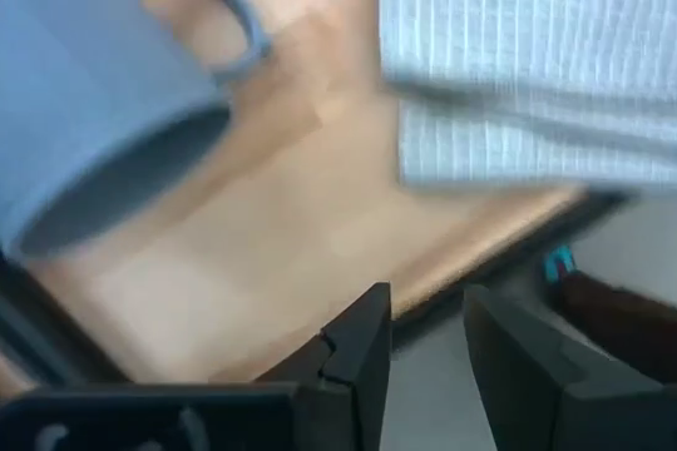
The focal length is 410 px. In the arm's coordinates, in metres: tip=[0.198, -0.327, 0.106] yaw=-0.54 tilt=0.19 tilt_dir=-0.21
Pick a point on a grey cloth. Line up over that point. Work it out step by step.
Grey cloth: at (566, 89)
Where the gripper would land: (379, 215)
Gap right in the picture ≈ 0.082 m
Gap up in the picture ≈ 0.058 m
Picture right, in the arm's axes = (cos(yaw), sin(yaw)) = (cos(-0.54), sin(-0.54)) = (0.858, -0.514)
Picture up, in the arm's axes = (-sin(yaw), cos(yaw)) = (0.514, 0.858)
Move = gap right · picture right + gap up · picture up = 0.082 · (0.858, -0.514) + 0.058 · (0.514, 0.858) = (0.100, 0.008) m
Target = tip + move = (0.198, -0.327) + (0.100, 0.008) = (0.298, -0.319) m
Distance to move = √(0.100² + 0.008²) = 0.100 m
Lined up before the move (within 0.02 m)? 0.100 ≥ 0.02, so no
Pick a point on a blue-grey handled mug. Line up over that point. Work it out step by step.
Blue-grey handled mug: at (108, 105)
Where the gripper would land: (379, 215)
Gap right in the picture ≈ -0.081 m
Gap up in the picture ≈ 0.052 m
Picture right, in the arm's axes = (cos(yaw), sin(yaw)) = (cos(-0.54), sin(-0.54)) = (0.858, -0.514)
Picture up, in the arm's axes = (-sin(yaw), cos(yaw)) = (0.514, 0.858)
Move = gap right · picture right + gap up · picture up = -0.081 · (0.858, -0.514) + 0.052 · (0.514, 0.858) = (-0.043, 0.086) m
Target = tip + move = (0.198, -0.327) + (-0.043, 0.086) = (0.155, -0.241) m
Distance to move = √((-0.043)² + 0.086²) = 0.096 m
Lined up before the move (within 0.02 m)? 0.096 ≥ 0.02, so no
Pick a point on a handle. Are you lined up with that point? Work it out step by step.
Handle: at (233, 70)
Where the gripper would land: (379, 215)
Gap right in the picture ≈ -0.062 m
Gap up in the picture ≈ 0.067 m
Picture right, in the arm's axes = (cos(yaw), sin(yaw)) = (cos(-0.54), sin(-0.54)) = (0.858, -0.514)
Picture up, in the arm's axes = (-sin(yaw), cos(yaw)) = (0.514, 0.858)
Move = gap right · picture right + gap up · picture up = -0.062 · (0.858, -0.514) + 0.067 · (0.514, 0.858) = (-0.019, 0.089) m
Target = tip + move = (0.198, -0.327) + (-0.019, 0.089) = (0.179, -0.238) m
Distance to move = √((-0.019)² + 0.089²) = 0.091 m
Lined up (within 0.02 m)? 0.091 ≥ 0.02, so no
